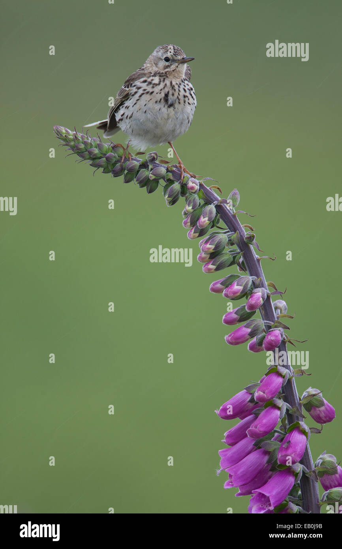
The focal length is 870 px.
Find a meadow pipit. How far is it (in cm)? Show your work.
Position in the image: (155, 102)
Endpoints: (127, 146), (183, 51)
Size in the image = √((183 - 127)² + (146 - 51)²) = 110 px
True size ≈ 9.3 cm
Distance = focal length · true size / size in the image = 870 · 9.3 / 110 = 73.6 cm
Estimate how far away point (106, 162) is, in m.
0.527
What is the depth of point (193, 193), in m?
0.519
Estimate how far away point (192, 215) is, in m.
0.522
